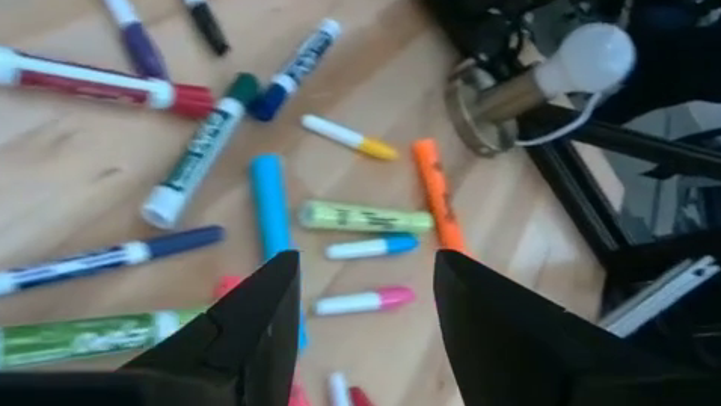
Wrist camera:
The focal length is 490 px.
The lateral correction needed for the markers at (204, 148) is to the left.
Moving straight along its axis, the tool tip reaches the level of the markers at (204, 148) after 6.9 inches.
